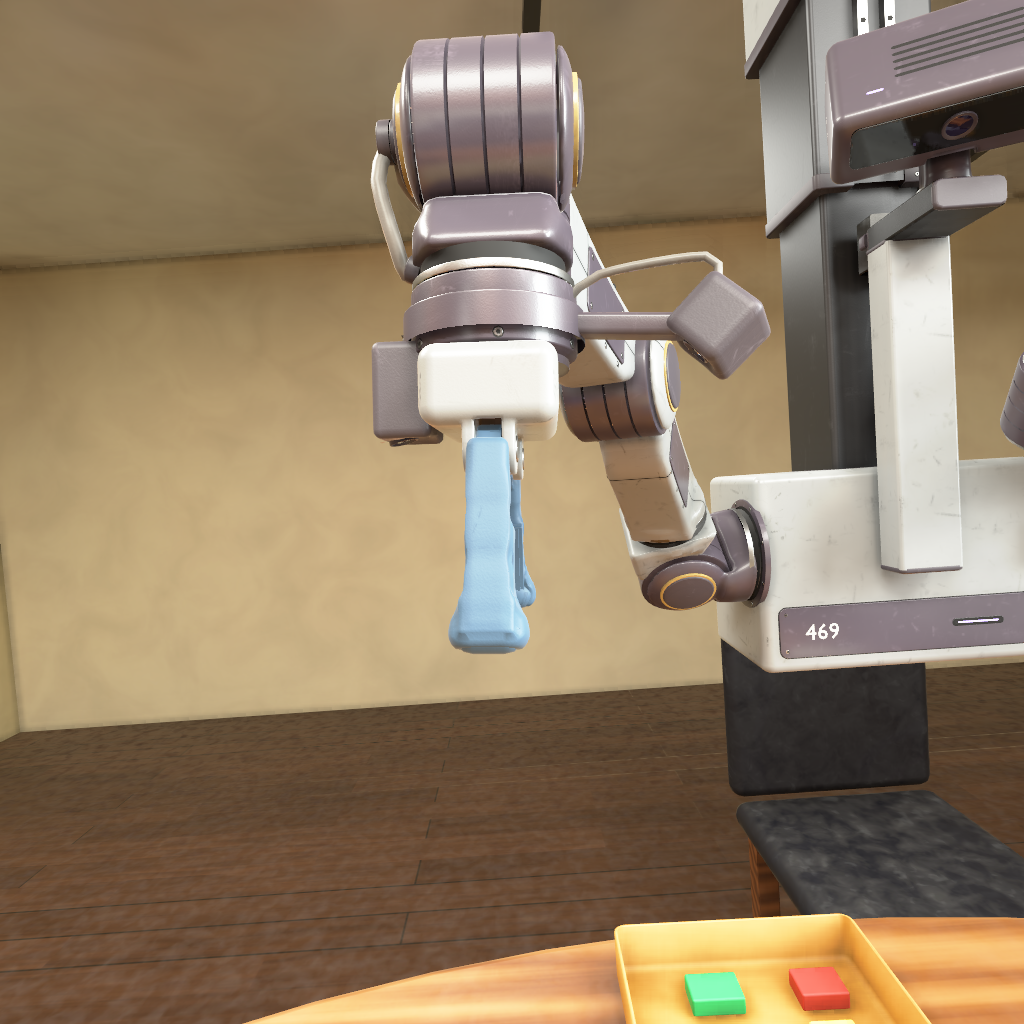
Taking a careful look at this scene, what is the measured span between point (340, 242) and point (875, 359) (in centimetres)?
347.8

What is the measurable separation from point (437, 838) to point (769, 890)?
4.006 feet

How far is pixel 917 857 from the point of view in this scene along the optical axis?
123.1cm

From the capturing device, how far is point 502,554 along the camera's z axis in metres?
0.199

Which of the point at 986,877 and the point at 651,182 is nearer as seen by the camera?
the point at 986,877

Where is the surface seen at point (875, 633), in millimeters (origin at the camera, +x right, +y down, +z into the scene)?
(376, 126, 646)

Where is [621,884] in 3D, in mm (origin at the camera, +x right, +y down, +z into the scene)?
(336, 1145, 1923)

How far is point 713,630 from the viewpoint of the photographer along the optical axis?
366.7 centimetres

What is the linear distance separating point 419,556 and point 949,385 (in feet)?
10.568

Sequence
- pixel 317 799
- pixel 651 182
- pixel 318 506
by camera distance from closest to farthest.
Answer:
1. pixel 317 799
2. pixel 651 182
3. pixel 318 506

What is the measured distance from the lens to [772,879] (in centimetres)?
143.5

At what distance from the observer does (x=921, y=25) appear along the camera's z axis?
1.661 feet

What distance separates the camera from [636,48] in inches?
82.77

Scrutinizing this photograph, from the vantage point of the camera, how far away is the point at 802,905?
1.146m

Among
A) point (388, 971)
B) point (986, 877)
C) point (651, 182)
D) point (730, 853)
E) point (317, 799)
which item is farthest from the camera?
point (651, 182)

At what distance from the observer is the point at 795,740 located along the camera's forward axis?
4.847 ft

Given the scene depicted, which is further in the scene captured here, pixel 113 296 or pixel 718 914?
pixel 113 296

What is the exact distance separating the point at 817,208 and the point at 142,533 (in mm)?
3893

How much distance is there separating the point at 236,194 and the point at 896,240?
10.122ft

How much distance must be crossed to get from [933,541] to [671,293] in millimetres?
3290

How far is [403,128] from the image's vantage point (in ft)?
0.725

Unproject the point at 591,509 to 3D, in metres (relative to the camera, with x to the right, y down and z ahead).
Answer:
(0.462, -0.015, 3.636)

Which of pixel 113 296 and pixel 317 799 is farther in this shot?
pixel 113 296
